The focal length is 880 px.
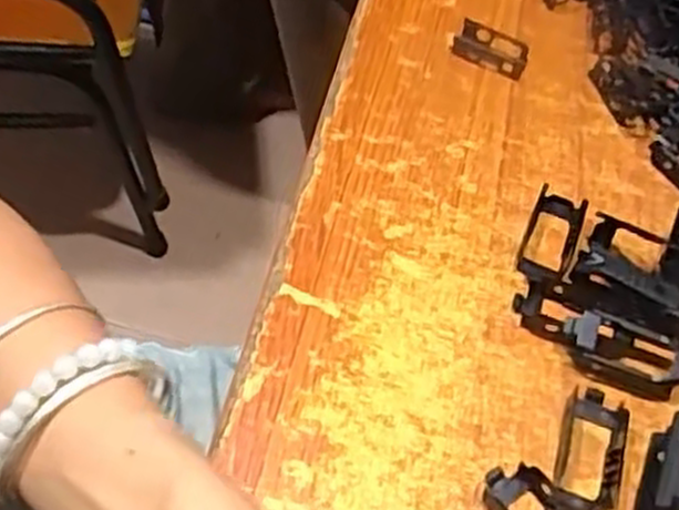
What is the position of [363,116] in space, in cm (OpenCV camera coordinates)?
(1.2, -6.8, 43.1)

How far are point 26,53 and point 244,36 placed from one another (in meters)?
0.327

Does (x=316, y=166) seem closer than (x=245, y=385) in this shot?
No

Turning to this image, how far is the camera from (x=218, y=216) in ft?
3.603

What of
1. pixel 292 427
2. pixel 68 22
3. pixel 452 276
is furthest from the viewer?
pixel 68 22

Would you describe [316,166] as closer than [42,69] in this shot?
Yes

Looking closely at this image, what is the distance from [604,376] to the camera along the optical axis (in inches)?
14.33

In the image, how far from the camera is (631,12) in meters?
0.482

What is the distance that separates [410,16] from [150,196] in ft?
1.721

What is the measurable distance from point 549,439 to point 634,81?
8.33 inches

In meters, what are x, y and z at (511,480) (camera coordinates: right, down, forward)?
(0.063, 0.083, 0.332)

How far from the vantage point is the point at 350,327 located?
1.194 feet

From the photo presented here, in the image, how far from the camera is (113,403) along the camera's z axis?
26.3cm

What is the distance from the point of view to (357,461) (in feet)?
1.087

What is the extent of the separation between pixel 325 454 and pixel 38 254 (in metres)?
0.127

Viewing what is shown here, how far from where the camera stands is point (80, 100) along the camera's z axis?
840mm

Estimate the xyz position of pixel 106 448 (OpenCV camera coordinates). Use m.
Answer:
(-0.066, 0.055, 0.255)

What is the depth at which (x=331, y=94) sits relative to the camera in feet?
1.435

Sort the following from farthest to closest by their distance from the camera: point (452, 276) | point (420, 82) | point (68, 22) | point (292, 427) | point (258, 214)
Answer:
1. point (258, 214)
2. point (68, 22)
3. point (420, 82)
4. point (452, 276)
5. point (292, 427)

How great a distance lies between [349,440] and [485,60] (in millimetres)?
228

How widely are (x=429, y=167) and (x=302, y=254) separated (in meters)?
0.082

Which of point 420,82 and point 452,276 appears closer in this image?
point 452,276

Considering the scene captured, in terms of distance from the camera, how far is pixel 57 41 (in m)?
0.783
